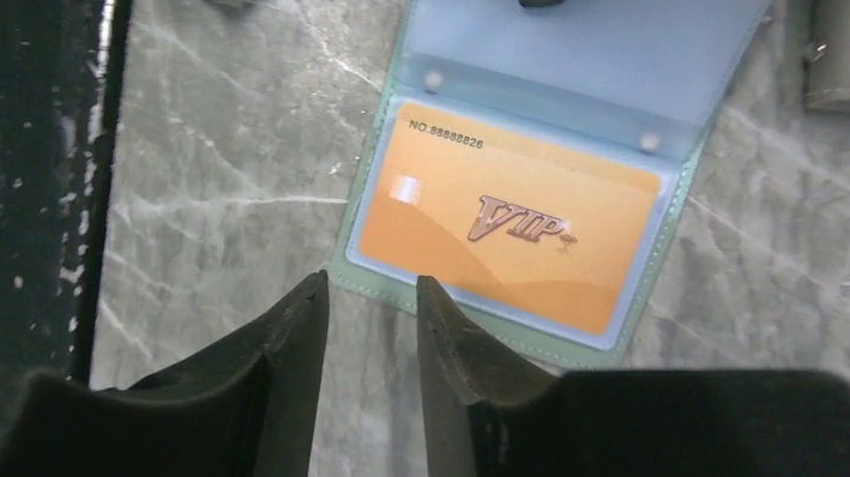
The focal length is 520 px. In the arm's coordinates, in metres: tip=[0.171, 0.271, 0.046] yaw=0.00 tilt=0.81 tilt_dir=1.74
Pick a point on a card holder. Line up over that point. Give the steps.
Card holder: at (543, 116)
Going straight down, the gripper lands at: (389, 270)
Error right in the picture: about 0.050 m
Error up in the picture: about 0.051 m
Picture right, in the arm's axes = (cos(yaw), sin(yaw)) = (cos(0.00), sin(0.00)) = (1.000, 0.000)
Picture up, in the arm's axes = (-sin(yaw), cos(yaw)) = (0.000, 1.000)
Move = error right * picture right + error up * picture up = 0.050 * (1.000, 0.000) + 0.051 * (0.000, 1.000) = (0.050, 0.051) m
Goal = tip + move = (0.171, 0.271) + (0.050, 0.051) = (0.221, 0.322) m
Distance to move = sqrt(0.050^2 + 0.051^2) = 0.071 m
Lined up before the move (within 0.02 m)? 0.071 >= 0.02, so no
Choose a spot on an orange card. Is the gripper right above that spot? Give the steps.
Orange card: at (505, 213)
Going straight down, the gripper lands at: (389, 270)
Error right in the picture: about 0.038 m
Error up in the picture: about 0.020 m
Picture right, in the arm's axes = (cos(yaw), sin(yaw)) = (cos(0.00), sin(0.00)) = (1.000, 0.000)
Picture up, in the arm's axes = (-sin(yaw), cos(yaw)) = (0.000, 1.000)
Move = error right * picture right + error up * picture up = 0.038 * (1.000, 0.000) + 0.020 * (0.000, 1.000) = (0.038, 0.020) m
Goal = tip + move = (0.171, 0.271) + (0.038, 0.020) = (0.209, 0.291) m
Distance to move = sqrt(0.038^2 + 0.020^2) = 0.043 m
Lined up (within 0.02 m)? 0.043 >= 0.02, so no
